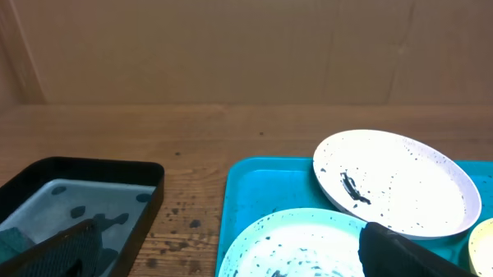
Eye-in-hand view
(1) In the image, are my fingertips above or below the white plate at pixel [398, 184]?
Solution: below
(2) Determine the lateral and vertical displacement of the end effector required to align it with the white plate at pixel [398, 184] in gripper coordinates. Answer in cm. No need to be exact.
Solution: 22 cm to the right / 13 cm down
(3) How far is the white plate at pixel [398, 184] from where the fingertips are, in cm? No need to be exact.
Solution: approximately 33 cm
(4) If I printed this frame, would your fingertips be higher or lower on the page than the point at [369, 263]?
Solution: higher
